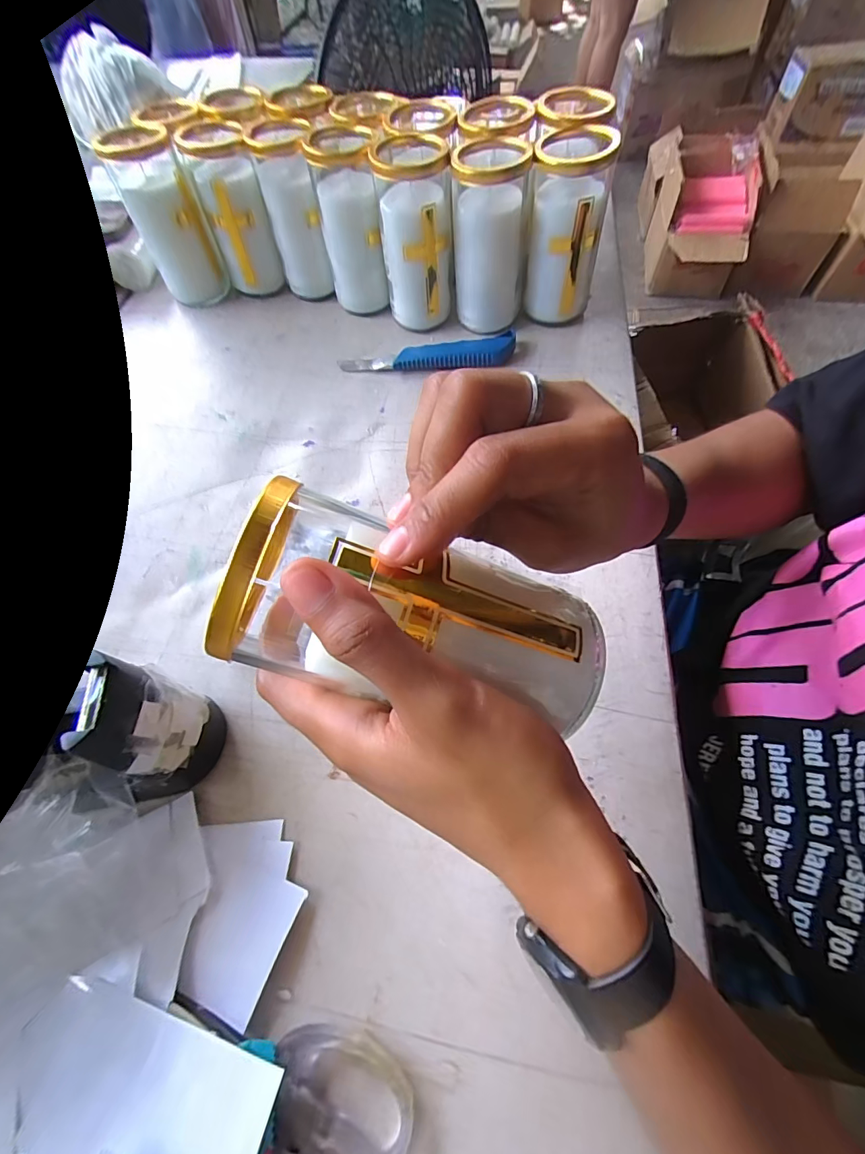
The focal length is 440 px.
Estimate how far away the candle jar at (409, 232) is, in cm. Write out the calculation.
Edges: (408, 133), (417, 332)
Real span ≈ 19.5 cm
Span in the image = √((417 − 408)² + (332 − 133)²) = 199 px
Depth = focal length × real span ÷ span in the image = 440 × 19.5 ÷ 199 = 43.1 cm
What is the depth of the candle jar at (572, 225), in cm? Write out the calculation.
Edges: (579, 125), (560, 326)
Real span ≈ 19.1 cm
Span in the image = √((579 − 560)² + (326 − 125)²) = 202 px
Depth = focal length × real span ÷ span in the image = 440 × 19.1 ÷ 202 = 41.6 cm
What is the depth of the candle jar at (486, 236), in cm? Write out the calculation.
Edges: (492, 138), (478, 334)
Real span ≈ 18.7 cm
Span in the image = √((492 − 478)² + (334 − 138)²) = 196 px
Depth = focal length × real span ÷ span in the image = 440 × 18.7 ÷ 196 = 42.0 cm
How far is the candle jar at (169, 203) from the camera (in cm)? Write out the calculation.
Edges: (122, 126), (217, 303)
Real span ≈ 21.3 cm
Span in the image = √((217 − 122)² + (303 − 126)²) = 201 px
Depth = focal length × real span ÷ span in the image = 440 × 21.3 ÷ 201 = 46.6 cm
